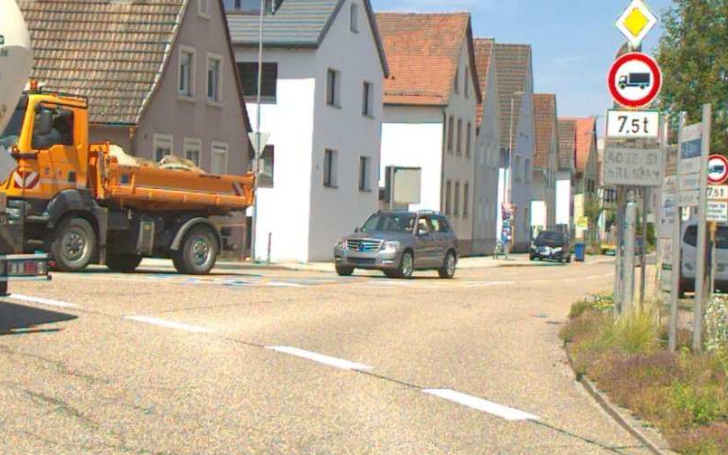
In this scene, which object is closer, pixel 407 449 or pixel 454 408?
pixel 407 449

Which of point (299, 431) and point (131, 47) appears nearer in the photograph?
point (299, 431)

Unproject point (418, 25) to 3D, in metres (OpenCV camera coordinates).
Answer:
(2.60, -9.30, 70.71)

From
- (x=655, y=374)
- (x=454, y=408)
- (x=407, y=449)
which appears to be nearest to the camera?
(x=407, y=449)

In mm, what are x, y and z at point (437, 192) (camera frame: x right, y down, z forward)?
(3379, -1566, 67426)

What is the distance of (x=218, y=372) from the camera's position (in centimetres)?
1226

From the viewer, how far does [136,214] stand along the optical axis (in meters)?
27.2

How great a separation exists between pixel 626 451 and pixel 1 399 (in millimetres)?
4485

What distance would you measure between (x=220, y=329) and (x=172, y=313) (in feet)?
5.81

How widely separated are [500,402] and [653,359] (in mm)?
1788

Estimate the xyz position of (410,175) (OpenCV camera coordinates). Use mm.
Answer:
(1854, -1962, 58660)

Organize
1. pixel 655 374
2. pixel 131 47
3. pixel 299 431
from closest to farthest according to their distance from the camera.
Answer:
pixel 299 431 → pixel 655 374 → pixel 131 47

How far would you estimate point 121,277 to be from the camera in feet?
79.7

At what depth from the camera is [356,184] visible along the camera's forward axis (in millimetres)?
54153

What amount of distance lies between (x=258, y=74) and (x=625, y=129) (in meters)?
33.7

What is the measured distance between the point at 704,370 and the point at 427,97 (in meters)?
55.7

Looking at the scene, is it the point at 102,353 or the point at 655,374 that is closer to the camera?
the point at 655,374

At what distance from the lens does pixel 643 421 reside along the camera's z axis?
10083 mm

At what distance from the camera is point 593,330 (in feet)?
54.8

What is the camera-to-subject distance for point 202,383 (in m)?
11.5

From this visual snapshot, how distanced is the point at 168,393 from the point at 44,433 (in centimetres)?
194

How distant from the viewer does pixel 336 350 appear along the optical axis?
1423 cm

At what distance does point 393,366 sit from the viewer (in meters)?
13.0
